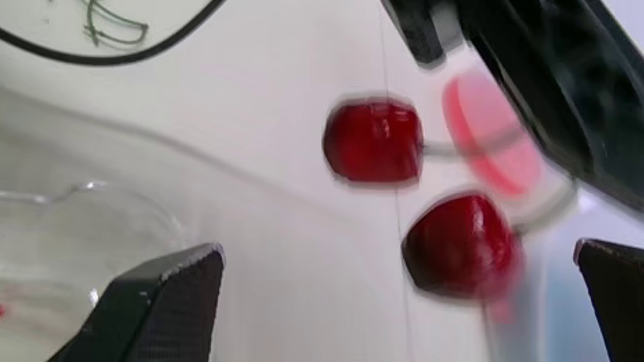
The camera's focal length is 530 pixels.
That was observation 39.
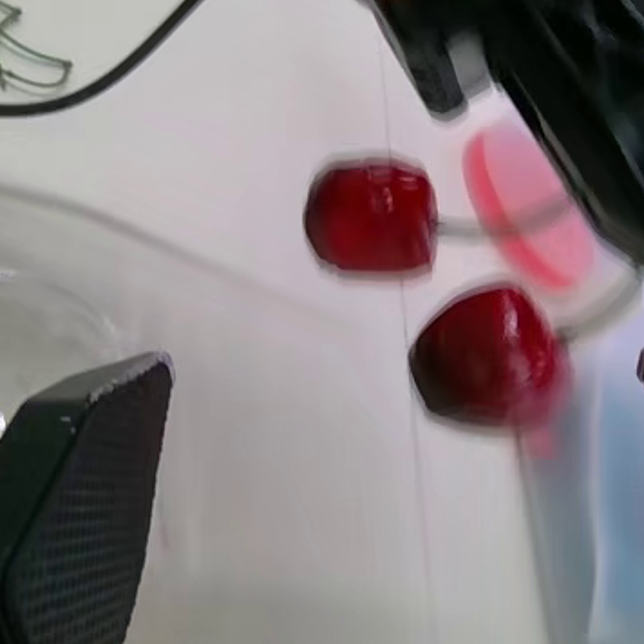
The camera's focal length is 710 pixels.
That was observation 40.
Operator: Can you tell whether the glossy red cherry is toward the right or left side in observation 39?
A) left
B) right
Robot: B
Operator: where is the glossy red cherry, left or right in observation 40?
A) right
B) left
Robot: A
